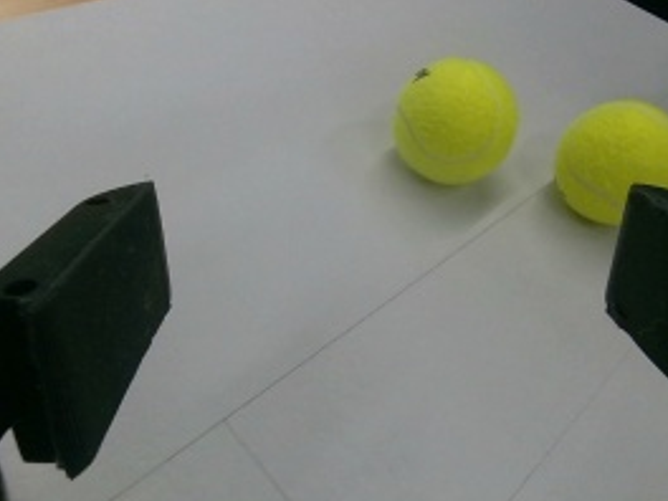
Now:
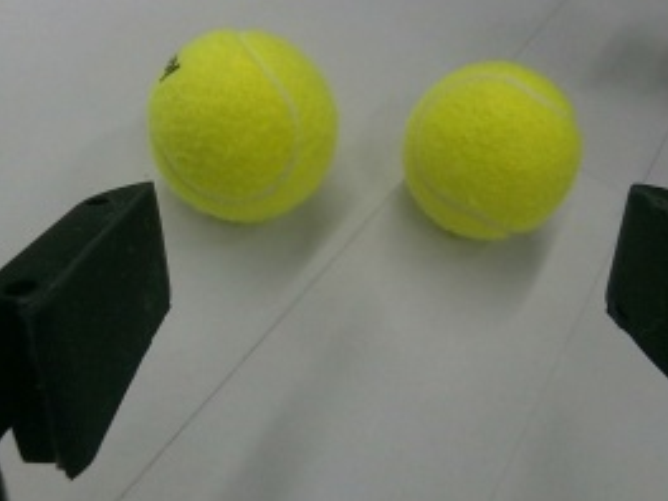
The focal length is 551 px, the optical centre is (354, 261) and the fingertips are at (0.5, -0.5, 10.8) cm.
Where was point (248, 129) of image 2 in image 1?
[471, 112]
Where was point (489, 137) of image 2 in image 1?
[625, 142]
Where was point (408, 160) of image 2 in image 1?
[560, 160]
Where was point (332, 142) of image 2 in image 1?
[513, 137]
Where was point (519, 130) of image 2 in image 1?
[647, 139]
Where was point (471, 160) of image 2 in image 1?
[610, 156]
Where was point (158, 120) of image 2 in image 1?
[411, 103]
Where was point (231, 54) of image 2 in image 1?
[464, 69]
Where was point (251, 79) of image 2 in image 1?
[476, 83]
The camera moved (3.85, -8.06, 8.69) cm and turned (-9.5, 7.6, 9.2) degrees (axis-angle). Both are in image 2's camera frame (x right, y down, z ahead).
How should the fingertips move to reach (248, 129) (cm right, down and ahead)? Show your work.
Same point in image 1: (471, 112)
Lens distortion: small
Corrected for the turn = (471, 112) rotated by (9.5, -7.6, -9.2) degrees = (368, 0)
Shift in y = 0 - 129 = -129 px
Pixels from centre = 0 - 261 = -261 px
Depth = (focal length * move down - pixels from centre * move ahead) / shift = (551 * (-8.06) - (-261) * 8.69) / (-129) = (-4441.06 - (-2268.09)) / (-129) = -2172.97 / (-129) = 16.8 cm
Right of the camera = (x - centre x) * depth / focal length = (248 - 354) * 16.8 / 551 = -3.2 cm
Down from the camera = (y - centre y) * depth / focal length = (129 - 261) * 16.8 / 551 = -4.0 cm
From the fingertips = (right, down, depth) - fingertips = (-3.2, -4.0, 16.8) - (0.5, -0.5, 10.8) = (-3.7, -3.5, 6.0) cm
If I closed now, would that point be between the fingertips? no
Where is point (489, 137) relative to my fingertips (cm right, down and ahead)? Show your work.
Same point in image 1: (625, 142)
Lens distortion: small
Corrected for the turn = (625, 142) rotated by (9.5, -7.6, -9.2) degrees = (522, 14)
Shift in y = 14 - 137 = -123 px
Pixels from centre = 14 - 261 = -247 px
Depth = (focal length * move down - pixels from centre * move ahead) / shift = (551 * (-8.06) - (-247) * 8.69) / (-123) = (-4441.06 - (-2146.43)) / (-123) = -2294.63 / (-123) = 18.7 cm
Right of the camera = (x - centre x) * depth / focal length = (489 - 354) * 18.7 / 551 = 4.6 cm
Down from the camera = (y - centre y) * depth / focal length = (137 - 261) * 18.7 / 551 = -4.2 cm
From the fingertips = (right, down, depth) - fingertips = (4.6, -4.2, 18.7) - (0.5, -0.5, 10.8) = (4.1, -3.7, 7.9) cm
If I closed now, would that point be between the fingertips? no
